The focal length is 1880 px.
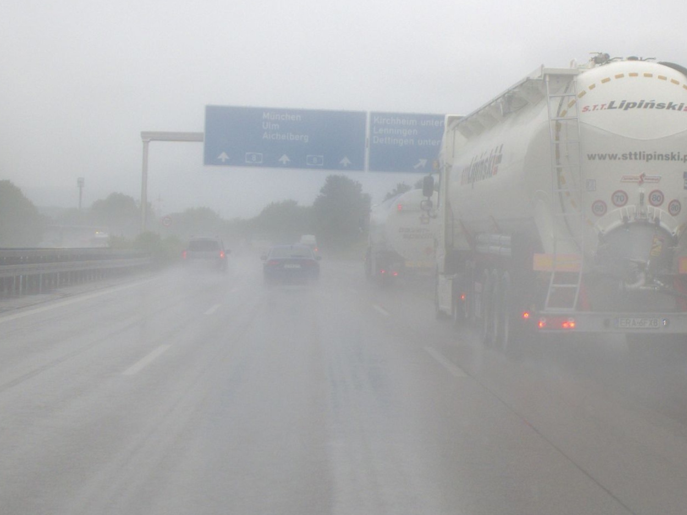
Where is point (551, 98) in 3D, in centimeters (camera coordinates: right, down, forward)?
(233, -178, 2117)

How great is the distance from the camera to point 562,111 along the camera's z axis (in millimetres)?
21336

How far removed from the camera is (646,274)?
69.7 feet

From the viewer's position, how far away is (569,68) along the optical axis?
21.2 m

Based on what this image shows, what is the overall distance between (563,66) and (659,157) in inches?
58.6

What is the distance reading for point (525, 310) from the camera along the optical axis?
838 inches

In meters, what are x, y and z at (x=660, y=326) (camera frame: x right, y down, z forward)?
(3.53, 0.76, 20.99)

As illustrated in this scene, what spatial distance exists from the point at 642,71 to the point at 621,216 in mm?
1623

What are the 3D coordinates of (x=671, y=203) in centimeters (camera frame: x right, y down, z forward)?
(365, -60, 2093)

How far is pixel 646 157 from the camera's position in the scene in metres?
21.0

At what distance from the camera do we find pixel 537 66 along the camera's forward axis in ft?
69.6

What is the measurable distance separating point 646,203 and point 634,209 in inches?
6.1

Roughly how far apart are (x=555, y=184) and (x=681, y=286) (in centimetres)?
183

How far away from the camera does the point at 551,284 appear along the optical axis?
21367mm

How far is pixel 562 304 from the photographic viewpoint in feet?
69.9

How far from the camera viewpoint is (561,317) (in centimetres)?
2127

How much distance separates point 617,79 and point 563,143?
94cm

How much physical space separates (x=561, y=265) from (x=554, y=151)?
1.29 m
